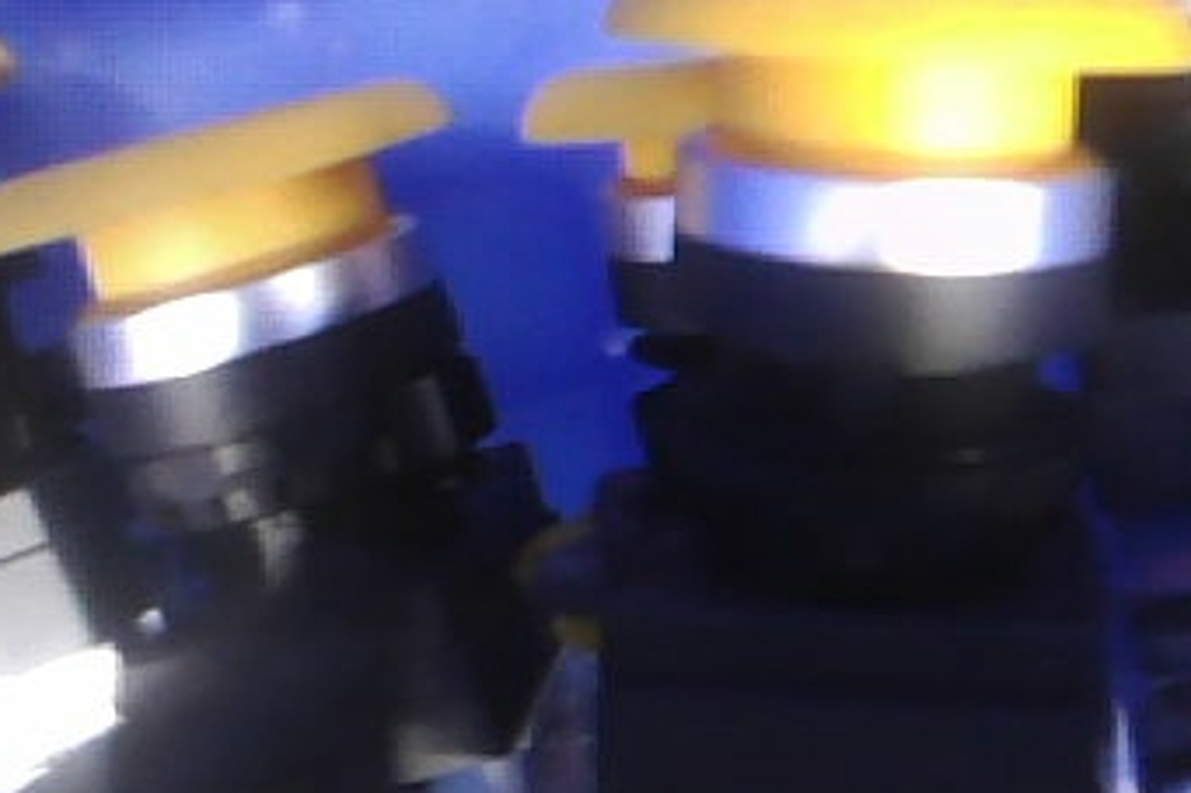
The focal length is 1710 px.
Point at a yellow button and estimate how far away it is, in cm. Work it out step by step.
Position in the image: (242, 197)
Edge pixels: (194, 129), (234, 281)
Span in pixels = sqrt((234 - 194)^2 + (281 - 129)^2) = 157 px
Actual span ≈ 1.2 cm
Distance from the camera = focal length * actual span / span in pixels = 1710 * 1.2 / 157 = 13.1 cm
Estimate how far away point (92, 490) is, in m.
0.14
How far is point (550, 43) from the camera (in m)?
0.16
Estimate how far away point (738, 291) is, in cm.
10.6
